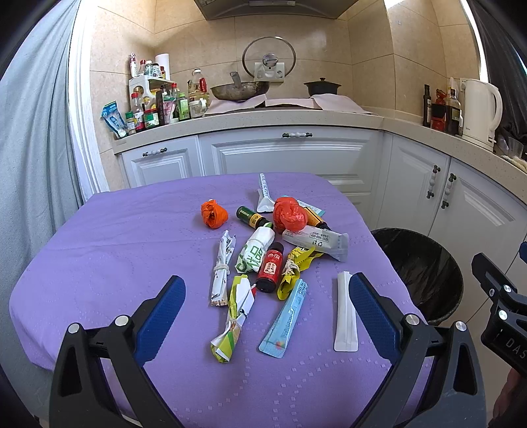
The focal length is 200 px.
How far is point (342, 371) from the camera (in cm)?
13.1
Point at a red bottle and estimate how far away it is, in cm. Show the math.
Position in the image: (269, 272)
Opposite edges: (262, 264), (281, 270)
Span in pixels = √((281 − 262)² + (270 − 264)²) = 20 px
Actual span ≈ 2.2 cm
Depth = focal length × actual span / span in pixels = 200 × 2.2 / 20 = 22.0 cm
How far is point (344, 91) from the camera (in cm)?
108.3
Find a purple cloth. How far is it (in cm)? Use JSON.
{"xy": [116, 253], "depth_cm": 27.8}
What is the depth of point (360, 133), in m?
0.730
